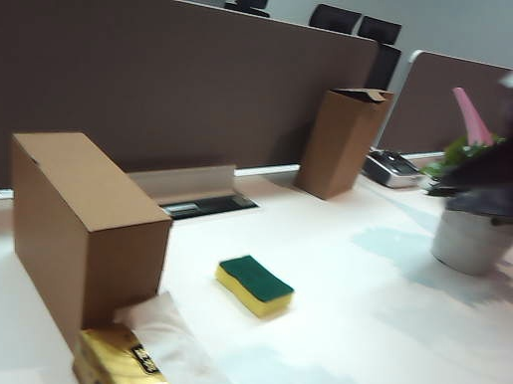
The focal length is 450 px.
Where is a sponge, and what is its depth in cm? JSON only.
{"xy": [255, 284], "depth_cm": 65.9}
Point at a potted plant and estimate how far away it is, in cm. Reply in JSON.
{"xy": [473, 240], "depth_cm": 86.6}
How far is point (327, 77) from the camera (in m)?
1.068
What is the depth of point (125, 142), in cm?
82.7
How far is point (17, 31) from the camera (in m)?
0.622
